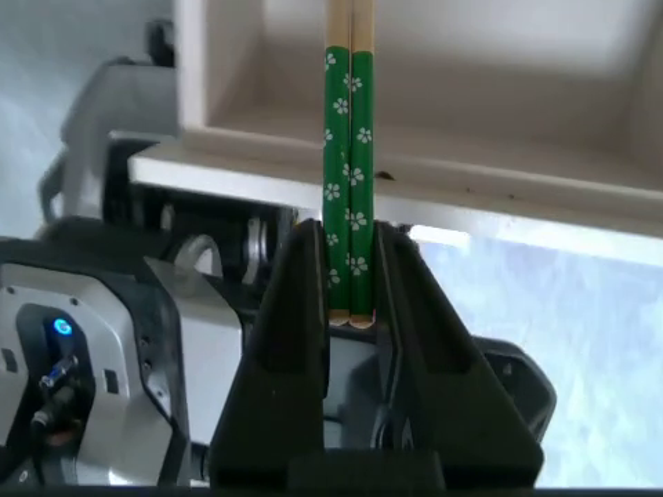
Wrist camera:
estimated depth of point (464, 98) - 411 mm
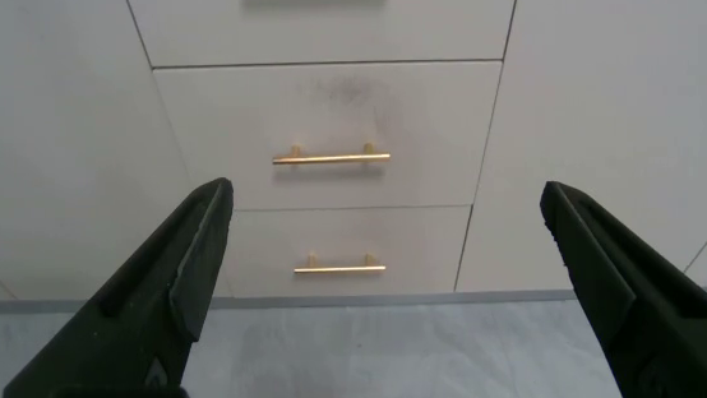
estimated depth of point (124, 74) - 474 mm
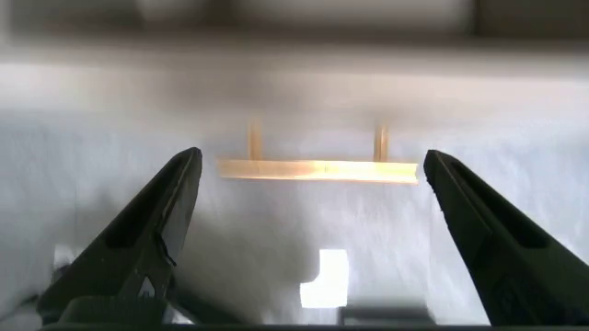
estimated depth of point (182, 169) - 101 mm
